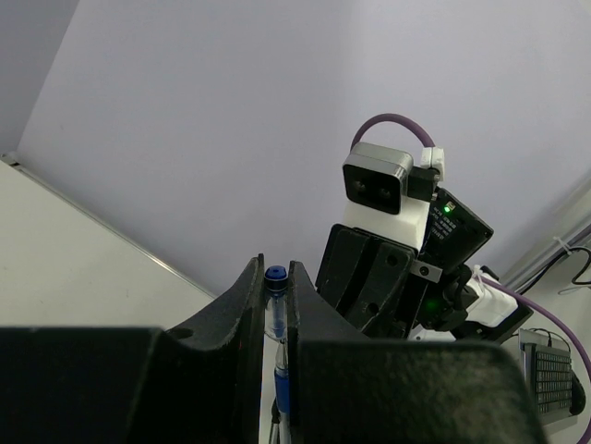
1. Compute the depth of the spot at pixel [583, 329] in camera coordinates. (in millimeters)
It's 804 mm away.
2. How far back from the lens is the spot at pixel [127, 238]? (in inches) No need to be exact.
The spot at pixel [127, 238] sits about 31 in away.
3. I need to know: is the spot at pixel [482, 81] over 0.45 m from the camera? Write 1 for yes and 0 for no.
1
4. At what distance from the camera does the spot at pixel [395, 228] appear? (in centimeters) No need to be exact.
25 cm or so.
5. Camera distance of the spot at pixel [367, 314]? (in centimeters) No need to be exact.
23 cm or so.
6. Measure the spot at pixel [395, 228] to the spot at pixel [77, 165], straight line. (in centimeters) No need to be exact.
I get 75 cm.
